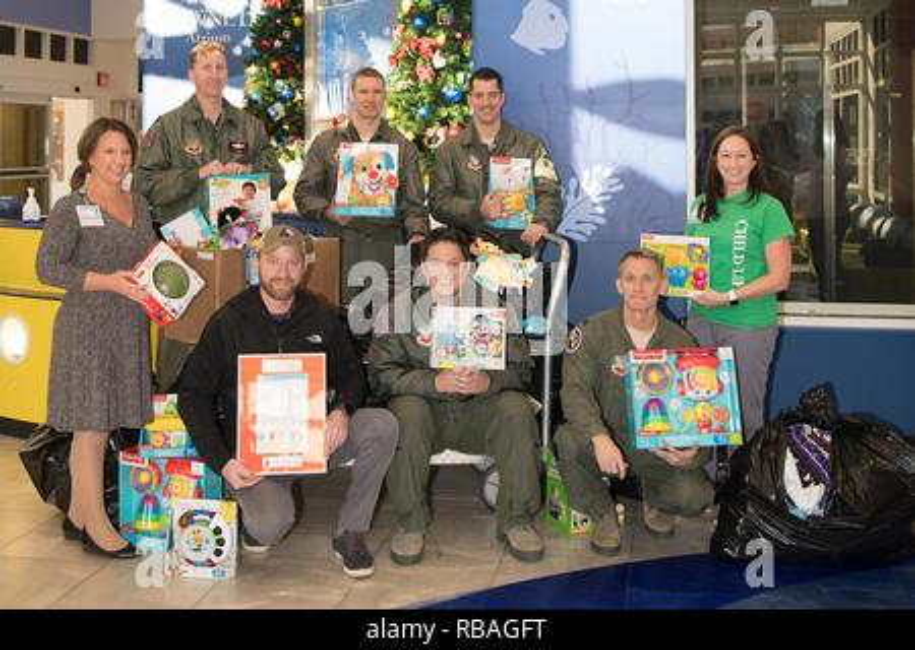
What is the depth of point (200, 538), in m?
3.832
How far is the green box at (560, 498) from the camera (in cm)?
442.6
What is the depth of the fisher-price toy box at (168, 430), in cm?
405.9
